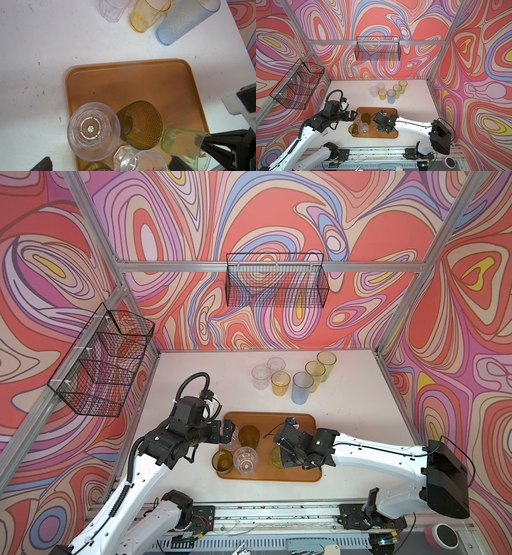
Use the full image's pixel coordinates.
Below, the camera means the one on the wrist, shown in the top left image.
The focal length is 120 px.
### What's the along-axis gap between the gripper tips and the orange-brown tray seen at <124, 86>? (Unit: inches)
9.2

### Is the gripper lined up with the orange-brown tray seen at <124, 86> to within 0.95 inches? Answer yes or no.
No.

